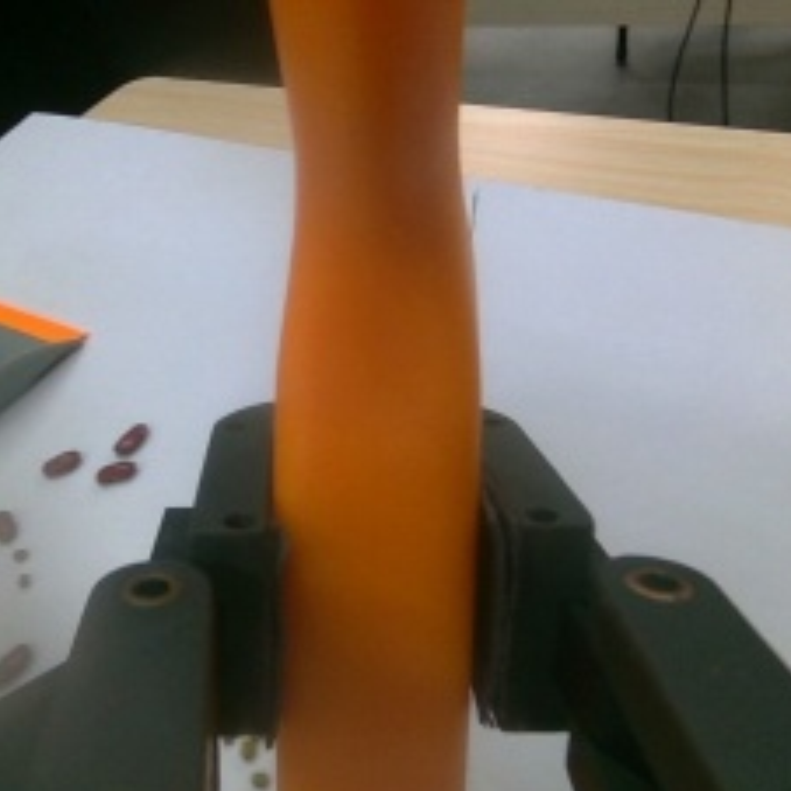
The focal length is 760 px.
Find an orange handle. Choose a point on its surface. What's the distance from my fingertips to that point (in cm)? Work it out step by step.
Where the fingertips would meet: at (349, 463), depth ≈ 11.2 cm
Orange handle: at (379, 379), depth ≈ 8.1 cm
Ahead = object depth − fingertip depth = 8.1 − 11.2 = -3.1 cm
Right of the fingertips ≈ 0.1 cm
Down from the fingertips ≈ -1.1 cm
Straight-line distance = √(ahead² + right² + down²) = √((-3.1)² + 0.1² + (-1.1)²) = 3.3 cm
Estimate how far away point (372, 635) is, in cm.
8.1
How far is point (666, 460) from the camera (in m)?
0.25
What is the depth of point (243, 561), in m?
0.08
